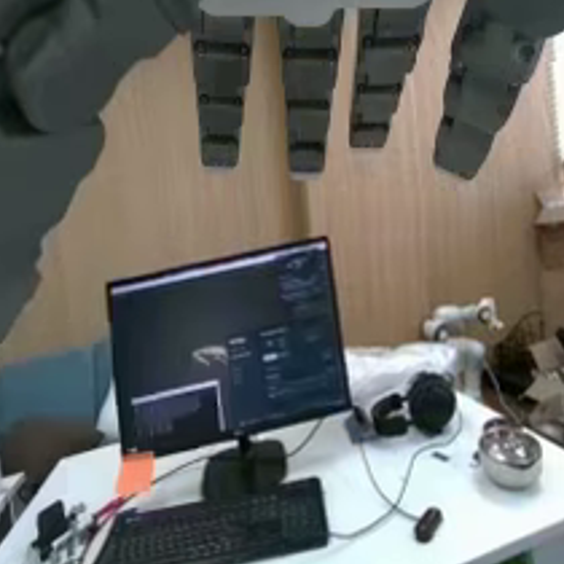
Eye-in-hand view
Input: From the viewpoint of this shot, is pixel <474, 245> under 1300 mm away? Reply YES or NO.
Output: NO
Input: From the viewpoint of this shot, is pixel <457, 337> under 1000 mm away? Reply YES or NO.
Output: NO
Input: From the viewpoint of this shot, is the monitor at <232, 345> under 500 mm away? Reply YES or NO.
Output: NO
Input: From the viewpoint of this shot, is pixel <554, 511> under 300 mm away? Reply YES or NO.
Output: NO
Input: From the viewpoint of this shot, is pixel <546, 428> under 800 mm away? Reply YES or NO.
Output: NO
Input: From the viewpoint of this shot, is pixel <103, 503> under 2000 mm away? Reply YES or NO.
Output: YES
